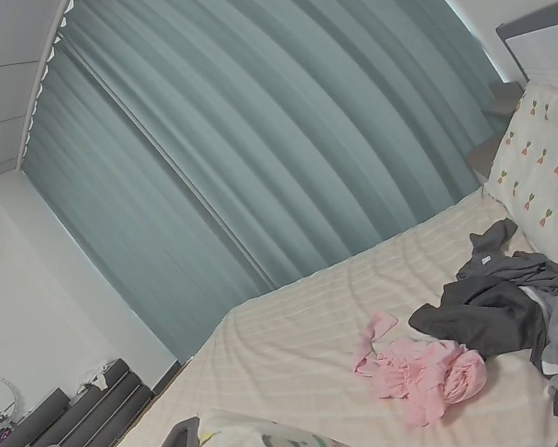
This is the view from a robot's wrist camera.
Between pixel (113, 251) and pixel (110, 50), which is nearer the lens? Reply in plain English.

Should be pixel (110, 50).

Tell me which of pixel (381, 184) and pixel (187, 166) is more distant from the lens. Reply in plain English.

Pixel (187, 166).

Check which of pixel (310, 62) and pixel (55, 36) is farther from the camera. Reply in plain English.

Pixel (55, 36) is farther.

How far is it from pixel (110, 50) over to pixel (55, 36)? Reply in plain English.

Just about 67 cm.

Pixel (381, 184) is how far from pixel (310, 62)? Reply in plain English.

Somewhere around 69 cm.

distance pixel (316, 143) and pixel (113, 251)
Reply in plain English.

~206 cm

